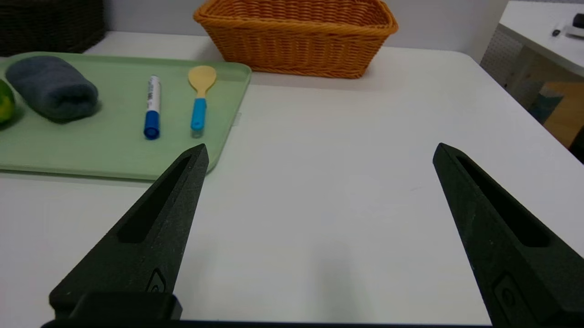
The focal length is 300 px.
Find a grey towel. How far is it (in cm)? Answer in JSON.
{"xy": [57, 92], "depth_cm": 31.8}
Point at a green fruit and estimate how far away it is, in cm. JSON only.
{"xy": [7, 96], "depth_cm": 32.2}
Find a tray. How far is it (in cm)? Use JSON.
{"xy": [96, 146], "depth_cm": 31.0}
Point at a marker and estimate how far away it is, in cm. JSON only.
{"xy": [153, 113], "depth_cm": 33.7}
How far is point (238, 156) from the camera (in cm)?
30.9
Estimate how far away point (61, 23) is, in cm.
46.0
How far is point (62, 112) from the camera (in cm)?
33.0
